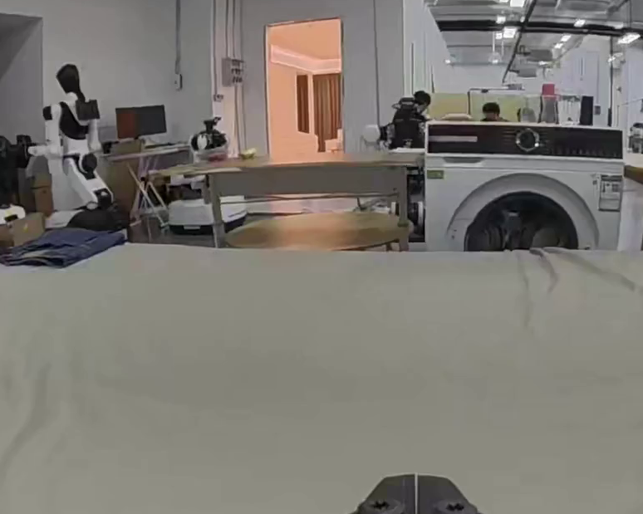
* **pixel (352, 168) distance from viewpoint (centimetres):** 153.5
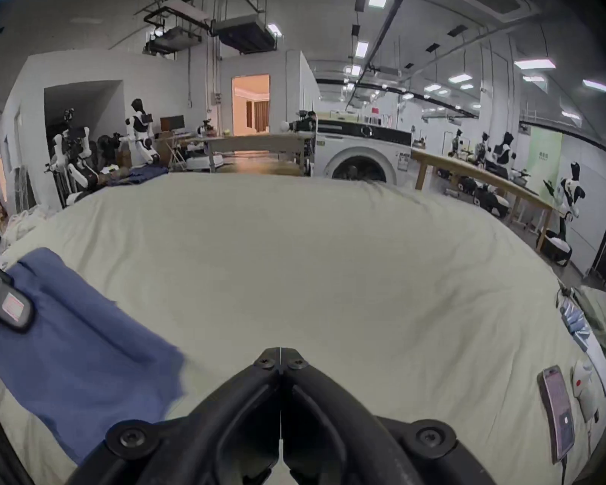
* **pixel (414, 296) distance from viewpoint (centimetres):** 29.4
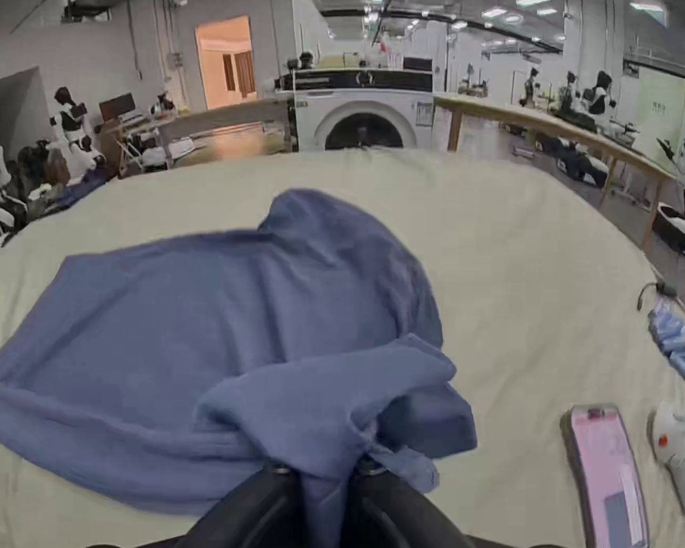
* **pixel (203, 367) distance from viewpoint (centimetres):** 25.7
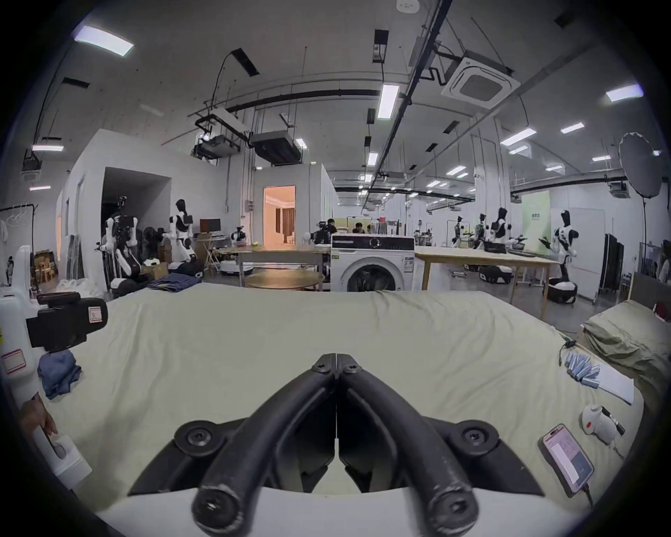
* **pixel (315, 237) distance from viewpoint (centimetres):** 279.6
